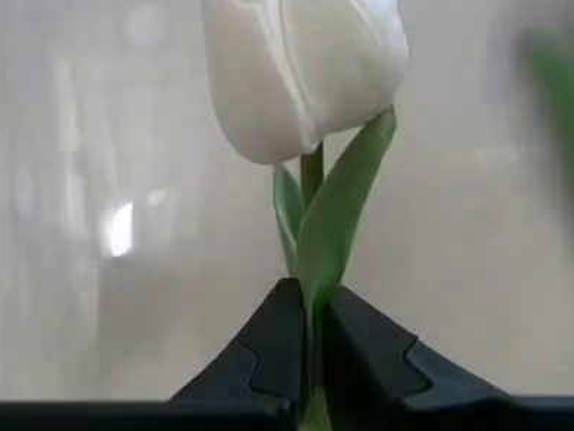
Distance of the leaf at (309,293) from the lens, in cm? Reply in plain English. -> Roughly 9.7 centimetres from the viewpoint.
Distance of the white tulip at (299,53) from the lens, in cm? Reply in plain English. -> Roughly 8.4 centimetres from the viewpoint.
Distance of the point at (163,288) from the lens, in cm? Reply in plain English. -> Roughly 16.9 centimetres from the viewpoint.
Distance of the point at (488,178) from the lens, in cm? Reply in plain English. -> Roughly 18.4 centimetres from the viewpoint.
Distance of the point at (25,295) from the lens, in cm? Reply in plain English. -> Roughly 16.4 centimetres from the viewpoint.
